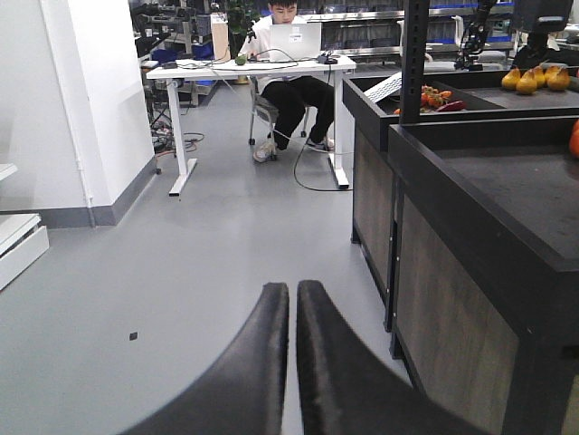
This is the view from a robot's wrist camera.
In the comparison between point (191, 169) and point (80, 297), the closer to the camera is point (80, 297).
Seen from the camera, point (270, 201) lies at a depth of 2.62 meters.
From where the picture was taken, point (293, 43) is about 2.70 meters away.
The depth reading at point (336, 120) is 2.87 meters.
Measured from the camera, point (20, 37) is 2.04 meters away.
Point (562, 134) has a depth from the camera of 1.16 meters.
